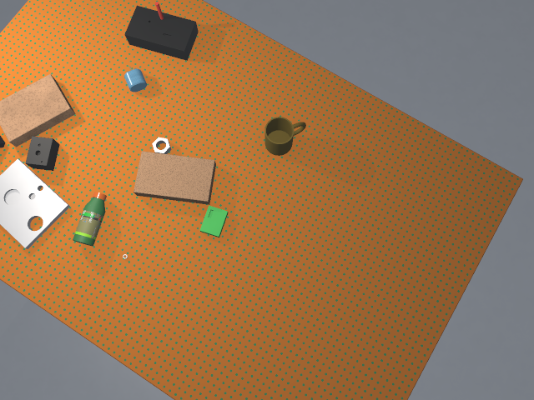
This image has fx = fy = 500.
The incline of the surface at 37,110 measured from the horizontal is 0 degrees.
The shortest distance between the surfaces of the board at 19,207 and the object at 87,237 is 4.7cm.
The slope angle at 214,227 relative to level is 0 degrees.
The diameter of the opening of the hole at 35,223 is 3.7cm.
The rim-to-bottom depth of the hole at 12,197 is 0.6cm.
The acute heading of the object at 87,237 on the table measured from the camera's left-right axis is 75 degrees.
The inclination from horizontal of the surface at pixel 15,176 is 0 degrees.
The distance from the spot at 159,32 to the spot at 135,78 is 13.5cm.
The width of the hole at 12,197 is 4.0cm.
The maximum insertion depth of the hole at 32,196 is 0.9cm.
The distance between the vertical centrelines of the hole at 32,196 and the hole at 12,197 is 4.7cm.
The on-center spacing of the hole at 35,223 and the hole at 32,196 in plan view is 6.8cm.
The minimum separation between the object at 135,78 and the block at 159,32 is 6.2cm.
